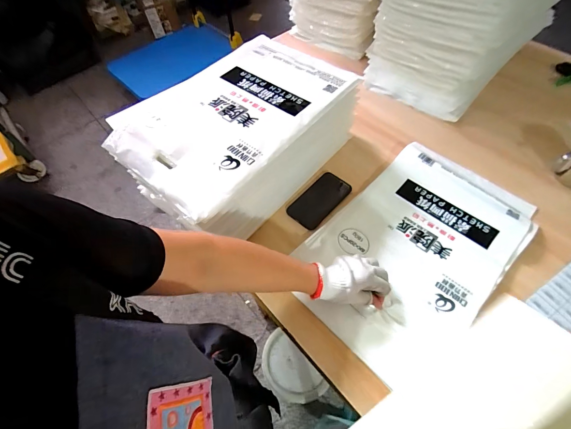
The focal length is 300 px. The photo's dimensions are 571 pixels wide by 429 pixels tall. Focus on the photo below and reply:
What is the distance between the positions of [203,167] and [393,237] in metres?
0.393

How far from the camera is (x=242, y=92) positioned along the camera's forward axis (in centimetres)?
60.7

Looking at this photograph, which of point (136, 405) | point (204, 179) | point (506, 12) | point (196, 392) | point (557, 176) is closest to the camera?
point (136, 405)

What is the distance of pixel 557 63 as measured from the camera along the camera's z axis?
0.892 metres

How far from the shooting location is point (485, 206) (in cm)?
63.0

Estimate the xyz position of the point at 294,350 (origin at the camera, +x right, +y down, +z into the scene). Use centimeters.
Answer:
(3.2, 47.3, 104.4)

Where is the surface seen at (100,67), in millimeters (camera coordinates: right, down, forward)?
(-1348, -1072, 2185)

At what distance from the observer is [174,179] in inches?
19.59

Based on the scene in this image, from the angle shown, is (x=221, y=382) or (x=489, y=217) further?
(x=489, y=217)

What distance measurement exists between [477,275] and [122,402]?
58.7 centimetres

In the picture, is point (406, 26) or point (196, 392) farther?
point (406, 26)

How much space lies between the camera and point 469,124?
790mm

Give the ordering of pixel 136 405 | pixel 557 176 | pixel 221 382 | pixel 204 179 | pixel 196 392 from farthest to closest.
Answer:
pixel 557 176
pixel 204 179
pixel 221 382
pixel 196 392
pixel 136 405

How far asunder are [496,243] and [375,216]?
237 millimetres

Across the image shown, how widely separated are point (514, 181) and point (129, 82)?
2261 mm

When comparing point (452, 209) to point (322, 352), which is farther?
point (452, 209)

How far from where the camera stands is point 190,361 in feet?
0.911

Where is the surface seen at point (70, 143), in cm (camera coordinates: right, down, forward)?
(-144.0, -47.8, 200.9)

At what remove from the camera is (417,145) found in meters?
0.738

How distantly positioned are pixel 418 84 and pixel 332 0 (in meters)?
0.377

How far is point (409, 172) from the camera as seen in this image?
0.690 m

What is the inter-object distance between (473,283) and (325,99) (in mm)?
440

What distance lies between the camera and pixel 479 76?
28.21 inches
